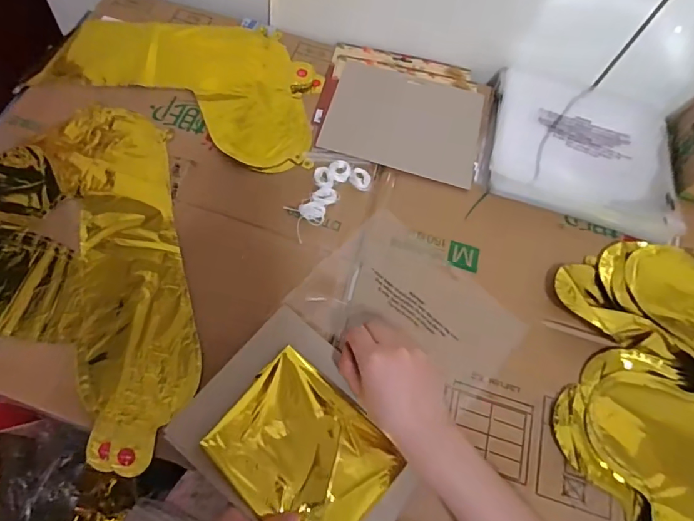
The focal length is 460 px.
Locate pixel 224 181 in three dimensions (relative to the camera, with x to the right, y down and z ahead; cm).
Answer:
(-14.8, -9.4, 53.2)

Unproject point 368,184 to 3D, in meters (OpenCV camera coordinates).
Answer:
(0.023, -0.091, 0.555)

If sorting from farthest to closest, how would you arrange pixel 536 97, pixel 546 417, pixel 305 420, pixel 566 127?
pixel 536 97, pixel 566 127, pixel 546 417, pixel 305 420

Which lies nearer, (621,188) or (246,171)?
(246,171)

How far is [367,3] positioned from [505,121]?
269mm

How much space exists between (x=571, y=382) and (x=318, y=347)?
9.90 inches

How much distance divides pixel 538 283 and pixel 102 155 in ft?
1.704

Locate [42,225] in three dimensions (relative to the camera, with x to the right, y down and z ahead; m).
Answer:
(-0.338, -0.039, 0.468)

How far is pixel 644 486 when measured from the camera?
462 millimetres

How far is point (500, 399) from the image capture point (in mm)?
475

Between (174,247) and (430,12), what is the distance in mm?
488

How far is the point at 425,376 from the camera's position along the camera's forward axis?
1.304ft

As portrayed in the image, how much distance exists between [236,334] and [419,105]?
383 mm

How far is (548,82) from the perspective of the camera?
67.9 cm

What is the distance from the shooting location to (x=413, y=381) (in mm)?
389

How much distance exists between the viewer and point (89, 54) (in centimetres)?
58.3

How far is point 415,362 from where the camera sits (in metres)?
0.391

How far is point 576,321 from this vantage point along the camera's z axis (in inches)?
19.92

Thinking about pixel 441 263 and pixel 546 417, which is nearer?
pixel 546 417

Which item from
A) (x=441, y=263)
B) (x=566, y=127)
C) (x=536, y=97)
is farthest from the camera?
(x=536, y=97)

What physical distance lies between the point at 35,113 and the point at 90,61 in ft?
0.334

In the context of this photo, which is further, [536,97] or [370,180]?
[536,97]

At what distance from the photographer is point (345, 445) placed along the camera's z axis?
1.353 ft
